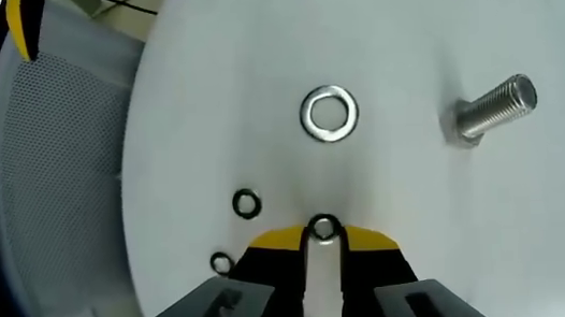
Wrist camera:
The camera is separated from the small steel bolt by 7 centimeters.
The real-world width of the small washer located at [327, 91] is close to 3 centimeters.
